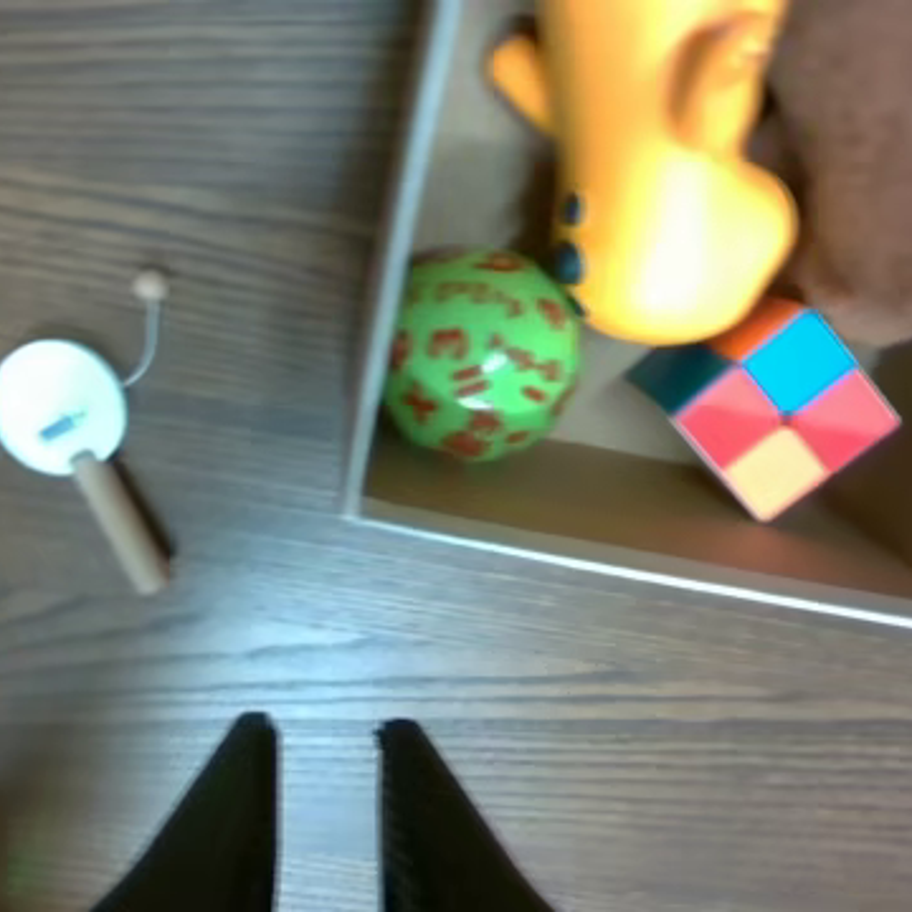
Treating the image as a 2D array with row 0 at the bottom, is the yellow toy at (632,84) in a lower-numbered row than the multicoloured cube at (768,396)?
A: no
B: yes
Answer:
A: no
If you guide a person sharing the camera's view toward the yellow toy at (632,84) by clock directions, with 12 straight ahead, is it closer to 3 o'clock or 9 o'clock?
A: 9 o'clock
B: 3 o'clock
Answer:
B: 3 o'clock
